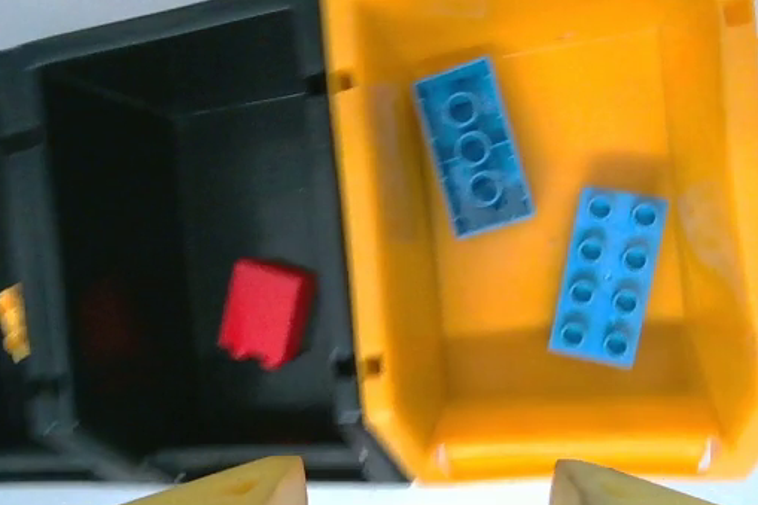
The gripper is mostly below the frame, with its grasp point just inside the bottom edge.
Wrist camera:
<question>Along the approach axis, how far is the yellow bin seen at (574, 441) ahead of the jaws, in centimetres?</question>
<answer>Around 8.4 centimetres to go.</answer>
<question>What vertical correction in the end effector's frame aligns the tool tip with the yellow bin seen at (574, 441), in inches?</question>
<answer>Move the gripper 2.6 inches down.</answer>
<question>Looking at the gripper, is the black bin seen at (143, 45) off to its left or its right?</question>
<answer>I'd say left.</answer>
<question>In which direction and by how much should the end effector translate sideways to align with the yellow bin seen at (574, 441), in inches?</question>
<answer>That's 2.0 inches to the right.</answer>
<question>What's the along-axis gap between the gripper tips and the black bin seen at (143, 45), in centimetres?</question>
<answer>Looks like 14.1 centimetres.</answer>
